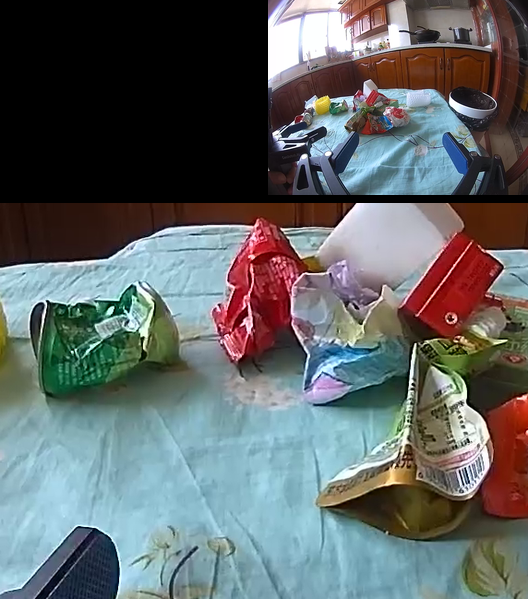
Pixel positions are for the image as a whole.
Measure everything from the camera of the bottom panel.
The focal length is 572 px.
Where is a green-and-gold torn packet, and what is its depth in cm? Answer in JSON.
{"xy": [424, 461], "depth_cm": 20.6}
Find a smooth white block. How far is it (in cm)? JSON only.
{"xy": [391, 230], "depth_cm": 29.4}
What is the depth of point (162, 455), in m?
0.26
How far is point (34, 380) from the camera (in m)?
0.30
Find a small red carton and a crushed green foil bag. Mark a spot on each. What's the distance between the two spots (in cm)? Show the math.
Small red carton: pixel (451, 290), depth ≈ 27.9 cm
Crushed green foil bag: pixel (101, 346), depth ≈ 28.2 cm
Offset across the image ≈ 18.4 cm
Depth offset = 28.2 − 27.9 = 0.3 cm
Straight-line distance = √(offset across the image² + depth offset²) = √(18.4² + 0.3²) = 18.4 cm
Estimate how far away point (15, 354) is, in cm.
32.7
